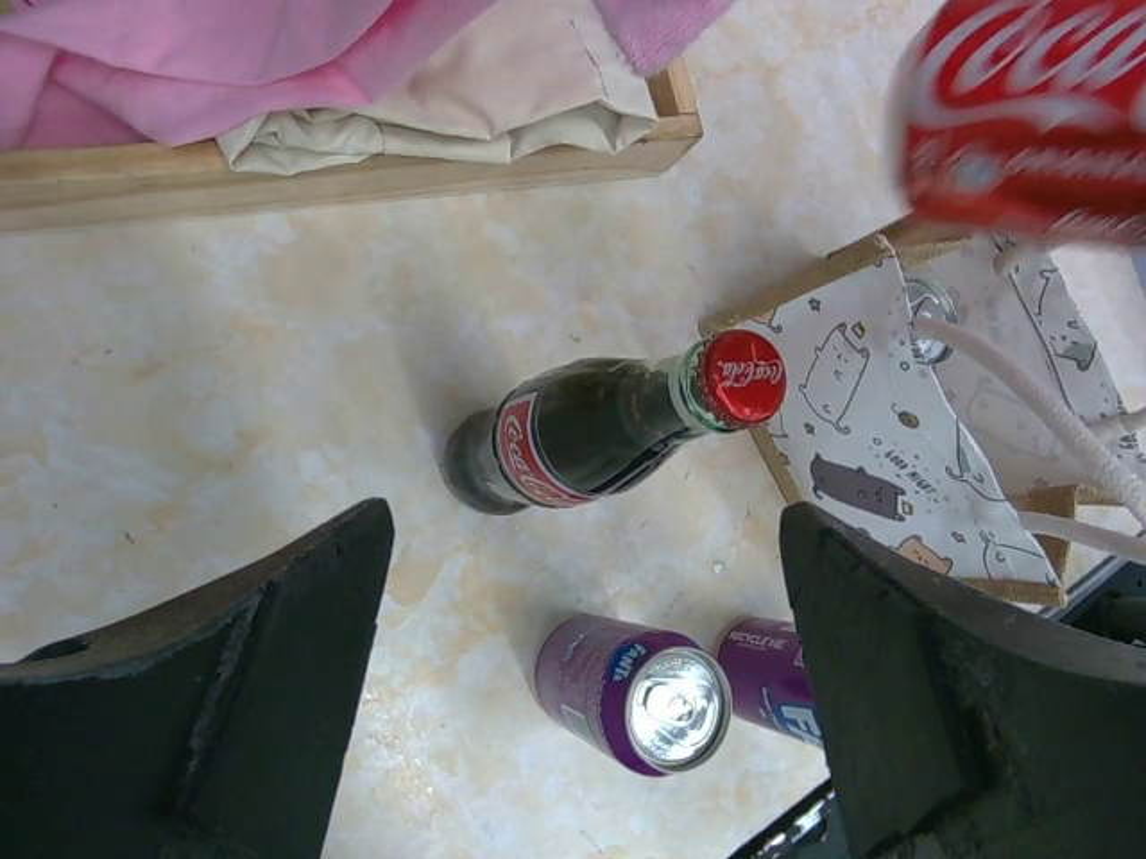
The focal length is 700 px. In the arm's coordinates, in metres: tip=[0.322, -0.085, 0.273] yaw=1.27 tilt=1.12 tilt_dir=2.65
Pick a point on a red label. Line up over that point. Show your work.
Red label: pixel (514, 446)
Going straight down, the gripper lands at: (421, 558)
Gap right in the picture ≈ 0.019 m
Gap up in the picture ≈ 0.041 m
Picture right, in the arm's axes = (cos(yaw), sin(yaw)) = (cos(1.27), sin(1.27)) = (0.296, 0.955)
Picture up, in the arm's axes = (-sin(yaw), cos(yaw)) = (-0.955, 0.296)
Move = gap right · picture right + gap up · picture up = 0.019 · (0.296, 0.955) + 0.041 · (-0.955, 0.296) = (-0.034, 0.030) m
New position = tip + move = (0.322, -0.085) + (-0.034, 0.030) = (0.288, -0.055) m
Length of the move = √((-0.034)² + 0.030²) = 0.045 m
Lined up already (within 0.02 m)? 0.045 ≥ 0.02, so no
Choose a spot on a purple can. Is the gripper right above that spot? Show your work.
Purple can: pixel (761, 652)
Going straight down, the gripper lands at: (421, 558)
Gap right in the picture ≈ 0.193 m
Gap up in the picture ≈ -0.053 m
Picture right, in the arm's axes = (cos(yaw), sin(yaw)) = (cos(1.27), sin(1.27)) = (0.296, 0.955)
Picture up, in the arm's axes = (-sin(yaw), cos(yaw)) = (-0.955, 0.296)
Move = gap right · picture right + gap up · picture up = 0.193 · (0.296, 0.955) + (-0.053) · (-0.955, 0.296) = (0.108, 0.169) m
New position = tip + move = (0.322, -0.085) + (0.108, 0.169) = (0.430, 0.084) m
Length of the move = √(0.108² + 0.169²) = 0.201 m
Lined up (within 0.02 m)? 0.201 ≥ 0.02, so no
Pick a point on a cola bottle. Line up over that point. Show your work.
Cola bottle: pixel (595, 425)
Going straight down, the gripper lands at: (421, 558)
Gap right in the picture ≈ 0.033 m
Gap up in the picture ≈ 0.041 m
Picture right, in the arm's axes = (cos(yaw), sin(yaw)) = (cos(1.27), sin(1.27)) = (0.296, 0.955)
Picture up, in the arm's axes = (-sin(yaw), cos(yaw)) = (-0.955, 0.296)
Move = gap right · picture right + gap up · picture up = 0.033 · (0.296, 0.955) + 0.041 · (-0.955, 0.296) = (-0.029, 0.044) m
New position = tip + move = (0.322, -0.085) + (-0.029, 0.044) = (0.293, -0.041) m
Length of the move = √((-0.029)² + 0.044²) = 0.053 m
Lined up already (within 0.02 m)? 0.053 ≥ 0.02, so no
